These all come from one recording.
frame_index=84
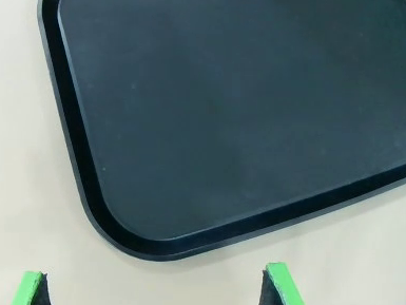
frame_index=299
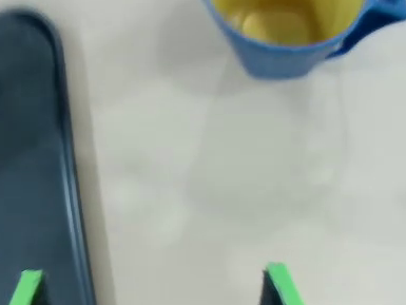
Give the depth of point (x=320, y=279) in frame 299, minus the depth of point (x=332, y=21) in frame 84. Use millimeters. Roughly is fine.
-44

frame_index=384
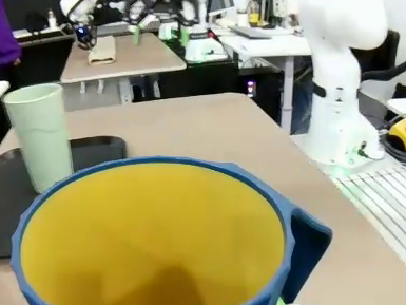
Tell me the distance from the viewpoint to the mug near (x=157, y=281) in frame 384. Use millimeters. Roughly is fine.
145

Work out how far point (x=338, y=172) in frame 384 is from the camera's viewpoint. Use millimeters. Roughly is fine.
852

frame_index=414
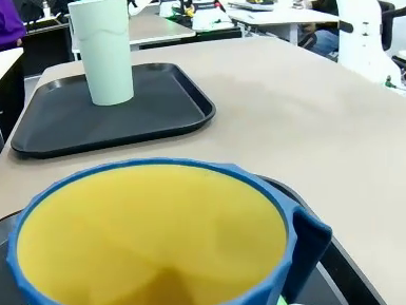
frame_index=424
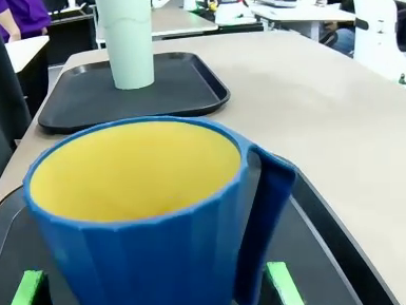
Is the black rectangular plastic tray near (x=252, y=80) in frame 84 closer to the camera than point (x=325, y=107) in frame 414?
Yes

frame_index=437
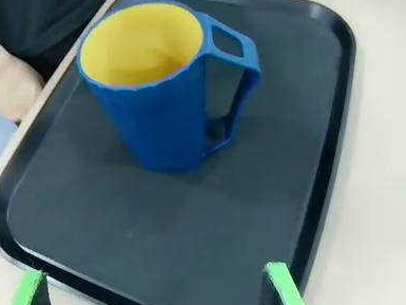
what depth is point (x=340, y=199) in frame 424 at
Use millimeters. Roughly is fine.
305

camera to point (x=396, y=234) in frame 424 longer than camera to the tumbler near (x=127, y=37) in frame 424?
No

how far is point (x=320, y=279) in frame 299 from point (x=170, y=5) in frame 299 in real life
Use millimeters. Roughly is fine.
234

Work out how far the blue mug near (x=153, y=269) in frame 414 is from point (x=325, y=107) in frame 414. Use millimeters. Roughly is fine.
425

